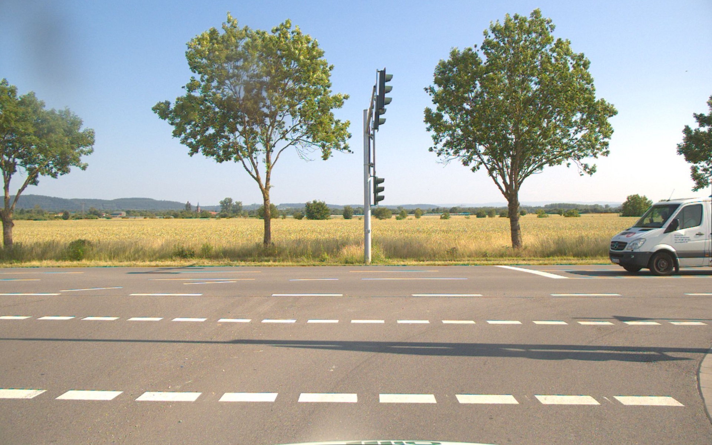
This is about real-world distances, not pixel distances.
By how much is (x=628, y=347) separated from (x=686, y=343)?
90 cm

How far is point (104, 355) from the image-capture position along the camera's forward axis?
6.75 m

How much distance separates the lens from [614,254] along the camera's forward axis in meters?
19.2

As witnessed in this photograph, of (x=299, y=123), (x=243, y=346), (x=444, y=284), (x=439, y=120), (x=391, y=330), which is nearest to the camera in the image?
(x=243, y=346)

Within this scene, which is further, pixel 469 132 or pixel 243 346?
pixel 469 132

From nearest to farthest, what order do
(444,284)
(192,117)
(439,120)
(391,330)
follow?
(391,330)
(444,284)
(192,117)
(439,120)

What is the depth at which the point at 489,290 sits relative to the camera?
13879 millimetres

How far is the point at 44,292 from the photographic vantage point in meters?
13.2

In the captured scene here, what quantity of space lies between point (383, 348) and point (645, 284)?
10.3 meters

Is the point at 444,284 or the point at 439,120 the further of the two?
the point at 439,120

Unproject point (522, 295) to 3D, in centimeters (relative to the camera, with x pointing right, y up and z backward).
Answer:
(339, -155, -1264)

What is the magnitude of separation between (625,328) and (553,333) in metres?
1.26

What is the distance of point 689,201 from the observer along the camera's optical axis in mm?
18039

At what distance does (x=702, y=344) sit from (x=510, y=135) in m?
27.6

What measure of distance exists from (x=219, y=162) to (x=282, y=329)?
29227 millimetres

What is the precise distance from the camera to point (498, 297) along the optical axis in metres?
12.4

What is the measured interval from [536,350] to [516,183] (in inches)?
1052

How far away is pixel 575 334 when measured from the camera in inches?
320

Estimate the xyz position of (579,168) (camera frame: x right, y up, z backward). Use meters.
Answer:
(12.20, 2.69, -33.59)

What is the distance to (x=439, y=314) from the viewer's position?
9.89 meters

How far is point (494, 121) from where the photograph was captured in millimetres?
32847

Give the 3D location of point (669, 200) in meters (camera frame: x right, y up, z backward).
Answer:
(9.64, 0.56, -18.77)

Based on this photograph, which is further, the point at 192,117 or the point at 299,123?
the point at 299,123
